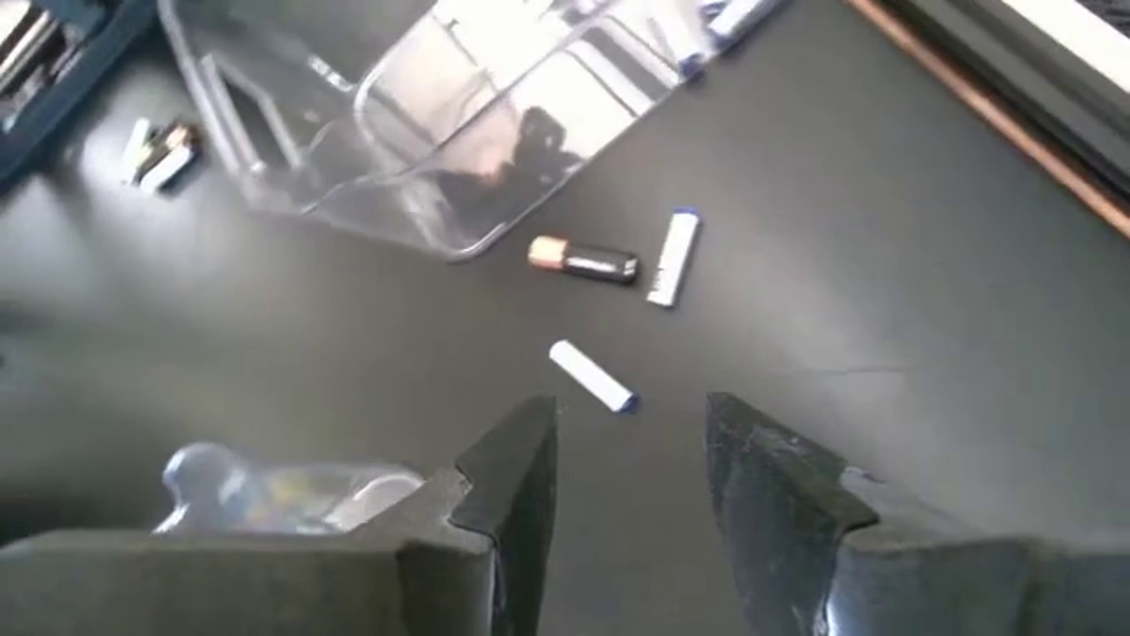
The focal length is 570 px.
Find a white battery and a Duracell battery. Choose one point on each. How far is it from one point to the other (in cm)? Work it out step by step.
White battery: pixel (583, 370), depth ≈ 25.4 cm
Duracell battery: pixel (597, 264), depth ≈ 26.0 cm
Gap across the image ≈ 4.8 cm
Depth gap = 26.0 - 25.4 = 0.6 cm
Distance = √(gap across the image² + depth gap²) = √(4.8² + 0.6²) = 4.8 cm
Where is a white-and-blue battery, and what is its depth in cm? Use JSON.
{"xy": [731, 32], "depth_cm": 26.0}
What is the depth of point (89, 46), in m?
0.437
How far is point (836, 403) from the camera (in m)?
0.222
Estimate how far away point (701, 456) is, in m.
0.237
